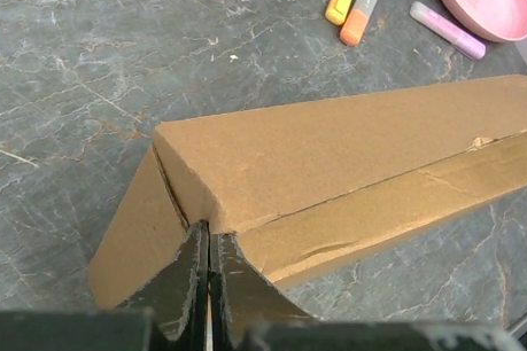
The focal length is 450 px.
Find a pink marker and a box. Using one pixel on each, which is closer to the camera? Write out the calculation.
Pink marker: at (465, 43), depth ≈ 58.2 cm
Box: at (319, 184), depth ≈ 15.3 cm
Depths: 15.3 < 58.2
Closer to the camera: box
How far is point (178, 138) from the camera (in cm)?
16.3
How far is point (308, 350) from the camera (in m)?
0.03
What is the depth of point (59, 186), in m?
0.32
